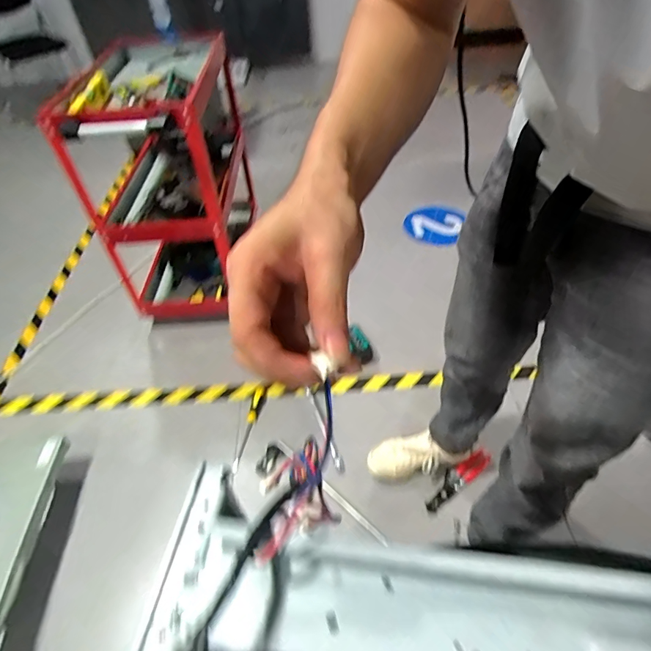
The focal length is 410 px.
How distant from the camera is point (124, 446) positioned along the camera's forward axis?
111.5 centimetres

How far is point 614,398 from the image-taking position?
508 millimetres

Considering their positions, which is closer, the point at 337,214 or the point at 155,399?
the point at 337,214

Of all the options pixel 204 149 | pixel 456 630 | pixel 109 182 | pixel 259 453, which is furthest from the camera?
pixel 109 182

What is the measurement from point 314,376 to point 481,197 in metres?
0.482

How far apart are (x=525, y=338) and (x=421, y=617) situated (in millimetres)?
587

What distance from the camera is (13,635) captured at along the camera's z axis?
81.7 cm

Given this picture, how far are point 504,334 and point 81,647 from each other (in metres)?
1.086

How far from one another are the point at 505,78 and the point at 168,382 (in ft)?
4.274

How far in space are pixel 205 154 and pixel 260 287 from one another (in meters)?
0.948

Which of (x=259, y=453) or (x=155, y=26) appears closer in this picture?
(x=259, y=453)

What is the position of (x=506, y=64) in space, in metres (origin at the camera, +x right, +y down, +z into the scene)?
(0.495, -0.712, 1.126)

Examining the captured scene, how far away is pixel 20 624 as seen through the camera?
83.3 centimetres

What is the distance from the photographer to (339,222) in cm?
21.7

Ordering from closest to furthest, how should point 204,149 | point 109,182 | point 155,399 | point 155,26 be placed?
point 204,149
point 155,399
point 155,26
point 109,182

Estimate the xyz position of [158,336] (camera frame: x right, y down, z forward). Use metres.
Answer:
(-0.538, 0.037, 1.330)

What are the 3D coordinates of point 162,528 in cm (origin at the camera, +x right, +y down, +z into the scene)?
(-42.7, 53.0, 107.8)

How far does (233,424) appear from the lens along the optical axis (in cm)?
123.2

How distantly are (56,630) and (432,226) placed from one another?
164.4 centimetres

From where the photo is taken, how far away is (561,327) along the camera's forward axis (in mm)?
529

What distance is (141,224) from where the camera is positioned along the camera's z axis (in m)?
1.199

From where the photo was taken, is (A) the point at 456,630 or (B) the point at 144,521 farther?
(B) the point at 144,521

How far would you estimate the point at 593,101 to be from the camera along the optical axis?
8.91 inches
